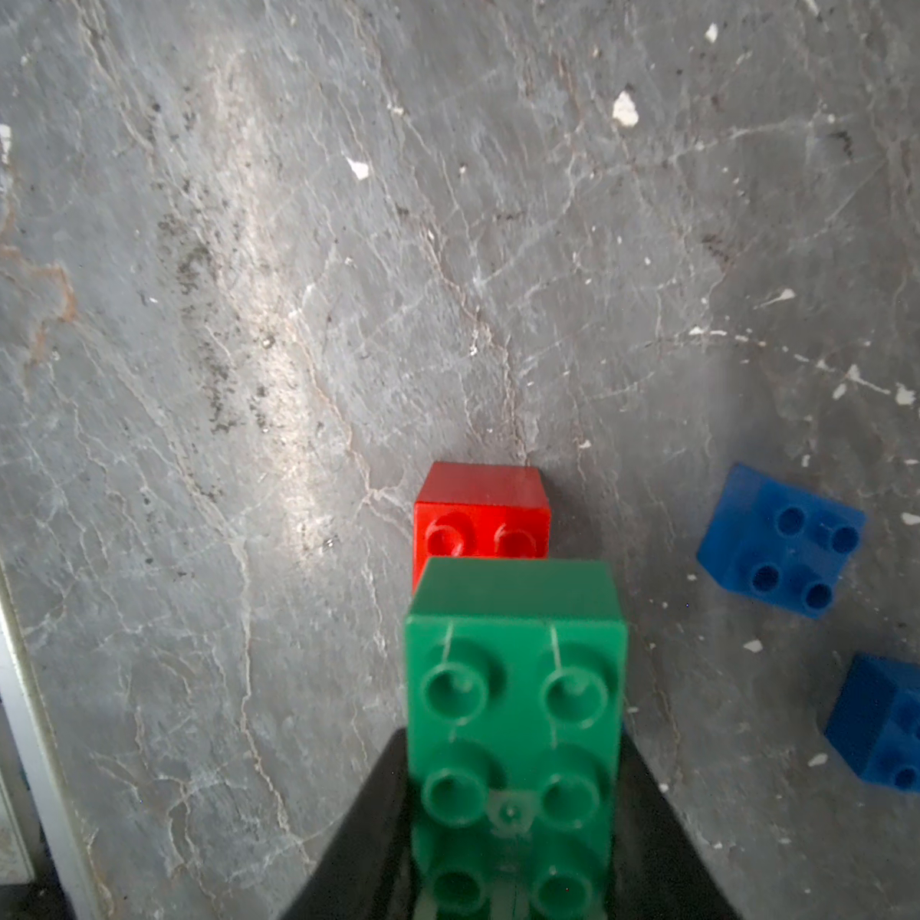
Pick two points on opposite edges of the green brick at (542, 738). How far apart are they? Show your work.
Physical span: about 2.8 cm
Opposite edges: (408, 738), (621, 738)
Span in the image = 621 - 408 = 213 px
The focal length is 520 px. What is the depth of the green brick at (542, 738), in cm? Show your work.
Distance from the camera = focal length * physical span / span in the image = 520 * 2.8 / 213 = 6.8 cm
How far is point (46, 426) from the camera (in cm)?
15.0
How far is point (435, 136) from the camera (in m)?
0.137
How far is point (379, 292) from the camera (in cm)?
14.5
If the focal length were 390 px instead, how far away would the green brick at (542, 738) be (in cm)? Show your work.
Distance from the camera = focal length * physical span / span in the image = 390 * 2.8 / 213 = 5.1 cm
